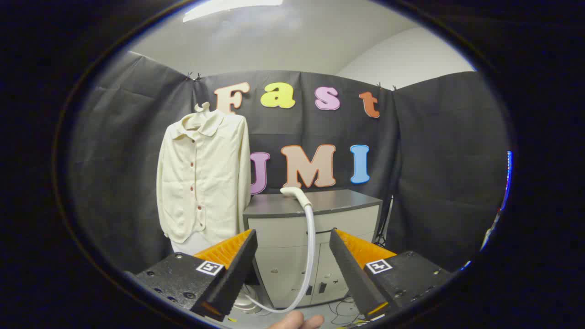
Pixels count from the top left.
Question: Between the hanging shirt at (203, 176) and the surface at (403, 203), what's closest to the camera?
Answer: The hanging shirt at (203, 176).

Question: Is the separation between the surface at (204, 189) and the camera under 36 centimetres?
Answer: No.

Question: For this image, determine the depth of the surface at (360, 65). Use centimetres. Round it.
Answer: 129 centimetres.

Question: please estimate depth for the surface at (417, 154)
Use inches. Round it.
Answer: 34 inches.

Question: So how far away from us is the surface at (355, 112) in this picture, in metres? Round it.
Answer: 0.98 metres.

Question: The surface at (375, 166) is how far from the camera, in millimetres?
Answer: 1020 millimetres.

